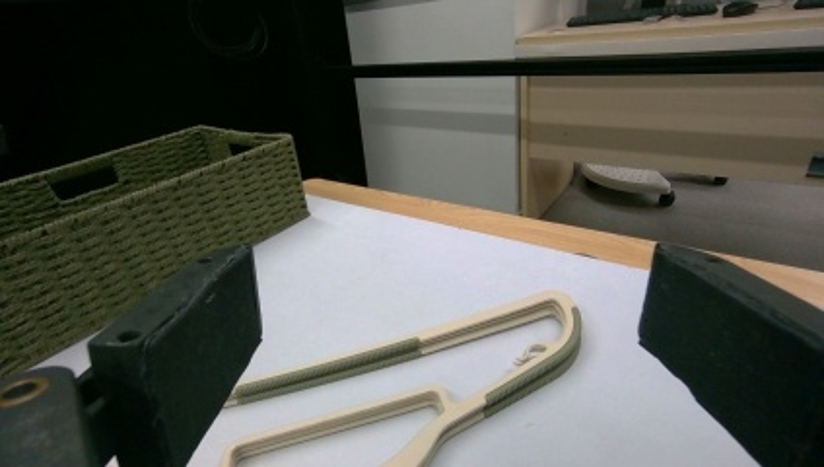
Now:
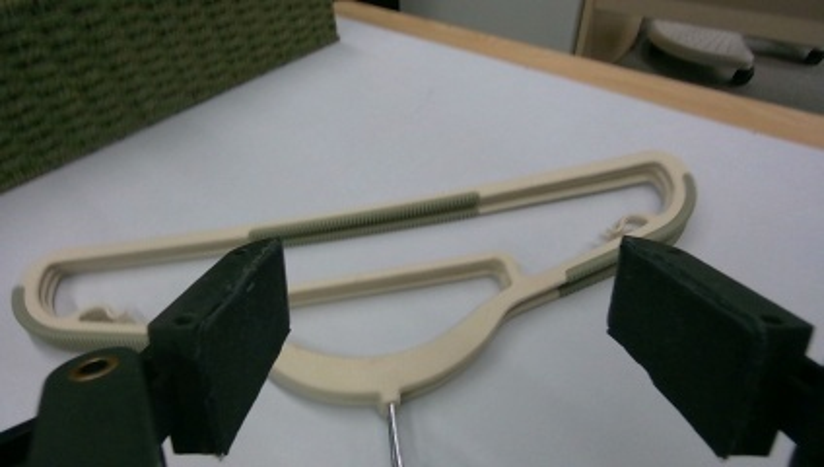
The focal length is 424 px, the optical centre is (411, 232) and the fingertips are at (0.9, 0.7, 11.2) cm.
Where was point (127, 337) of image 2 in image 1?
out of view
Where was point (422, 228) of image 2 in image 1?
[377, 371]
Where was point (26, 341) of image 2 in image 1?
out of view
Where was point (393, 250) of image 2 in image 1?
[353, 391]
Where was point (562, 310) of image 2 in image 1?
[488, 428]
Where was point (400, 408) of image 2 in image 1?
out of view
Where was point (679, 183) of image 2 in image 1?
[569, 315]
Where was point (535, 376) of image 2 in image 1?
out of view
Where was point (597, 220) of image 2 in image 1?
[513, 350]
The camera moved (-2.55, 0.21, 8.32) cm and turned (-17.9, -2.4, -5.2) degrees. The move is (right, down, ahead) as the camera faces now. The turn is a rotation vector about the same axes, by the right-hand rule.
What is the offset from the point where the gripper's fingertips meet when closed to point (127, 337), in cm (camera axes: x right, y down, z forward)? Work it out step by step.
Same point in image 1: out of view, so can't triangulate
Depth ≈ 21.9 cm
Right of the camera ≈ -14.8 cm
Down from the camera ≈ 5.5 cm
From the fingertips = (right, down, depth) - fingertips = (-14.8, 5.5, 21.9) - (0.9, 0.7, 11.2) = (-15.7, 4.8, 10.7) cm
Is that point where the fingertips would close? no
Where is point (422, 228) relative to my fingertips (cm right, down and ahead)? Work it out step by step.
Same point in image 1: (377, 371)
Lens distortion: small
Without the rotation = (377, 371) rotated by (17.9, 2.4, 5.2) degrees = (390, 231)
Shift in x = 390 - 422 = -32 px
Pixels from centre = 390 - 411 = -21 px
Depth = (focal length × move right - pixels from centre × move ahead) / shift = (424 × (-2.55) - (-21) × 8.32) / (-32) = (-1081.2 - (-174.72)) / (-32) = -906.48 / (-32) = 28.3 cm
Right of the camera = (x - centre x) × depth / focal length = (422 - 411) × 28.3 / 424 = 0.7 cm
Down from the camera = (y - centre y) × depth / focal length = (228 - 232) × 28.3 / 424 = -0.3 cm
From the fingertips = (right, down, depth) - fingertips = (0.7, -0.3, 28.3) - (0.9, 0.7, 11.2) = (-0.2, -1.0, 17.1) cm
Is that point where the fingertips would close? no
